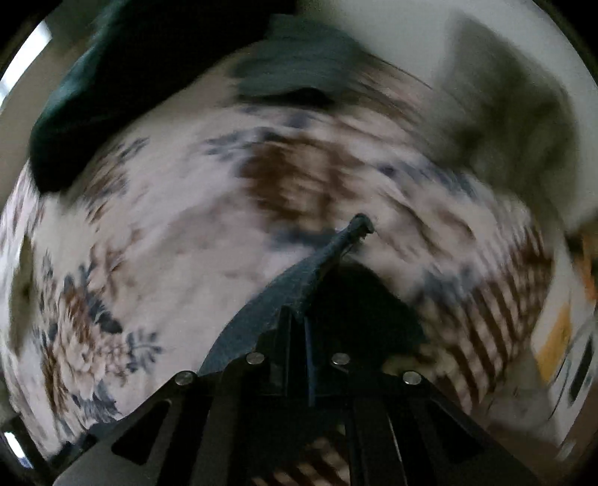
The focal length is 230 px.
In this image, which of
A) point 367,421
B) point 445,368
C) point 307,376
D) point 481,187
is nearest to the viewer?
point 367,421

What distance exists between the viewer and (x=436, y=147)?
0.311 meters

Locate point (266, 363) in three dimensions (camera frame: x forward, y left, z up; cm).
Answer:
(7.5, 1.2, -4.0)

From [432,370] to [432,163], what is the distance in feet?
1.015

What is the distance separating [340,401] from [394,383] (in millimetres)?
20

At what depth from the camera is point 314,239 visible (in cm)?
26.7

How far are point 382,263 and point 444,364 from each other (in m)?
0.156

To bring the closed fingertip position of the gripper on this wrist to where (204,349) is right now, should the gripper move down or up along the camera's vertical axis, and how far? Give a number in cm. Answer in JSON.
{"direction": "down", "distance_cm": 7.9}

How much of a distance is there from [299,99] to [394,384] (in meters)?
0.433

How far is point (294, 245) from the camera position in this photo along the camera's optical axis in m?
0.266

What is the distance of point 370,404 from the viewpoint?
0.056 m

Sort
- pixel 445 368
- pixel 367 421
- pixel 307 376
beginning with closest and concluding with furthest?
pixel 367 421, pixel 307 376, pixel 445 368

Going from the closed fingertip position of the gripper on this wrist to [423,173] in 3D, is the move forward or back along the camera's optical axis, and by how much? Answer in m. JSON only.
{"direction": "forward", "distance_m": 0.172}

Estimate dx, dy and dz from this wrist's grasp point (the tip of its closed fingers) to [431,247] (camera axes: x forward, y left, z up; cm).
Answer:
(13.4, -17.1, 4.3)

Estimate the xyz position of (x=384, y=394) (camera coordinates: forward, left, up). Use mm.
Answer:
(61, -28, -46)

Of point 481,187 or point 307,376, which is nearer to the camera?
point 307,376

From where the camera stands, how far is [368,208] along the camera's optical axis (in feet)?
0.911

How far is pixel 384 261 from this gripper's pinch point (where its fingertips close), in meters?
0.164

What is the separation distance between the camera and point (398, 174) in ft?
0.980

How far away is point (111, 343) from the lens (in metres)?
0.247

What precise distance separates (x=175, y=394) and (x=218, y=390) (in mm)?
16

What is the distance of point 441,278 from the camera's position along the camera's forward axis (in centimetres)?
25.1

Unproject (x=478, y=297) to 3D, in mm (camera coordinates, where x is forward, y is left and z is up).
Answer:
(242, -248, -62)

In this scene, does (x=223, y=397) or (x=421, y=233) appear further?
(x=421, y=233)

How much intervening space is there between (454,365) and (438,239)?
0.169 metres

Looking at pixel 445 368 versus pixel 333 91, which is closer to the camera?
pixel 445 368

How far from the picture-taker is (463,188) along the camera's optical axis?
0.295 meters
